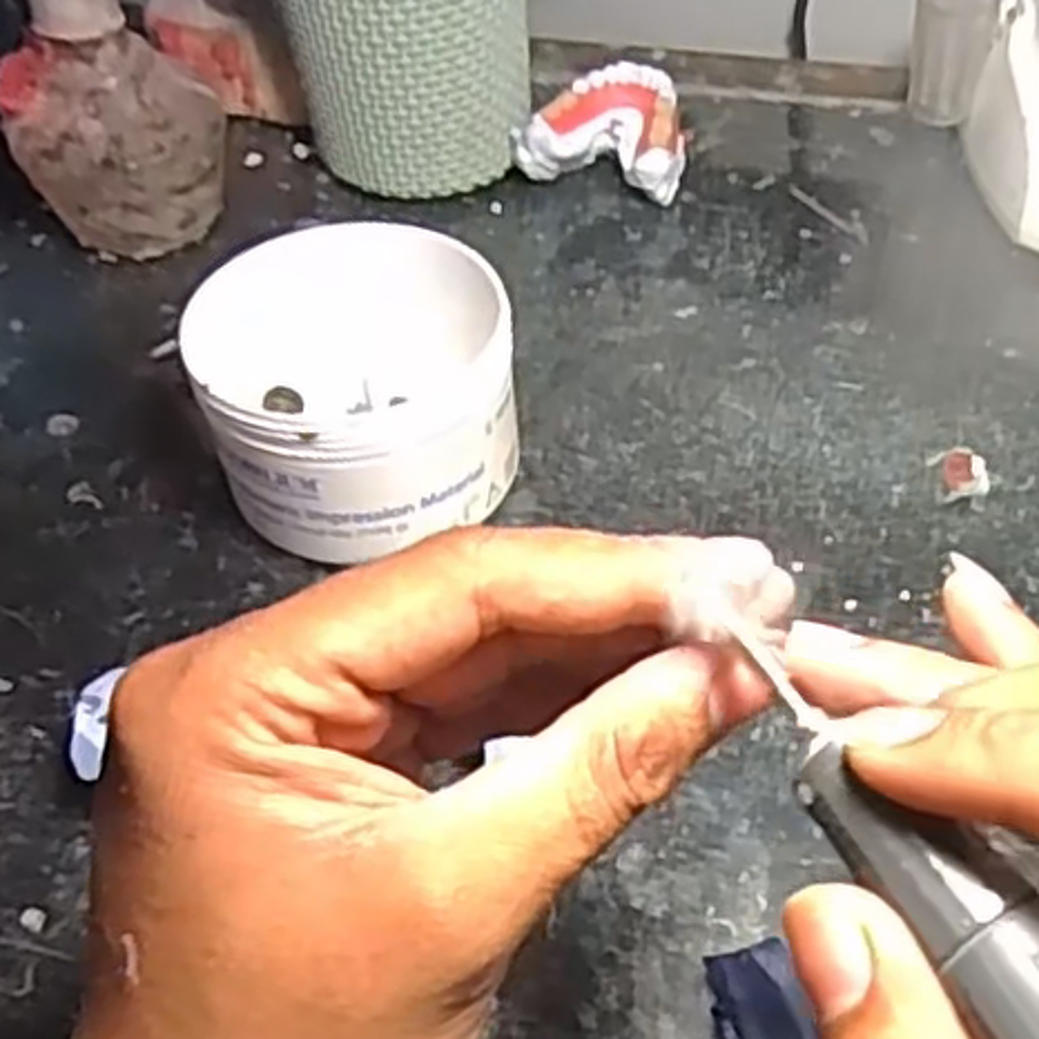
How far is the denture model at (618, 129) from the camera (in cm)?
52.5
